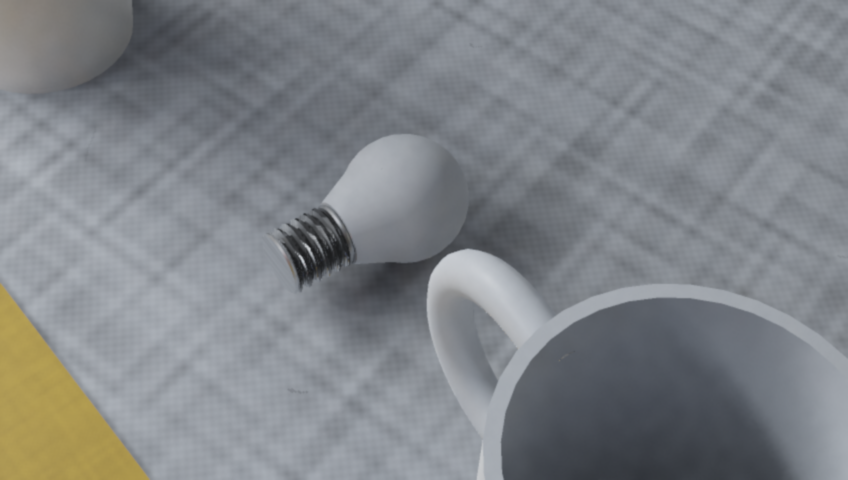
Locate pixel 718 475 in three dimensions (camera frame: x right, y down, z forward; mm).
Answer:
(63, 51, 276)

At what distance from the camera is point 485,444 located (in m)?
0.21

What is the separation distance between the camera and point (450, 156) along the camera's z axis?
1.045ft

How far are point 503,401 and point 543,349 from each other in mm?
14

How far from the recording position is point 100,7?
0.35 meters

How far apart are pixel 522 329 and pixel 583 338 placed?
1.2 centimetres

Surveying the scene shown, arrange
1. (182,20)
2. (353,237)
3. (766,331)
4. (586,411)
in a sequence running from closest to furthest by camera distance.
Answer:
(766,331) → (586,411) → (353,237) → (182,20)

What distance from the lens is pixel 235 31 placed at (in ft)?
1.25

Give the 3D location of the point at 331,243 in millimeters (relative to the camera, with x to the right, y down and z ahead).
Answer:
(-22, 1, 308)

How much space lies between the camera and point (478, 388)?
28.0 centimetres

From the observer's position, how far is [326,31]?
1.249 feet

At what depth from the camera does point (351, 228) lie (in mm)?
309

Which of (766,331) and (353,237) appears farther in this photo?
(353,237)

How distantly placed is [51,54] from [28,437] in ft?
0.36

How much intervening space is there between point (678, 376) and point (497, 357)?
0.07 metres

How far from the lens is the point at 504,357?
316mm

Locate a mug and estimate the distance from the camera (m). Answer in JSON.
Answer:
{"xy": [639, 382], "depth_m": 0.258}

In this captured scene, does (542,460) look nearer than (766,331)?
No
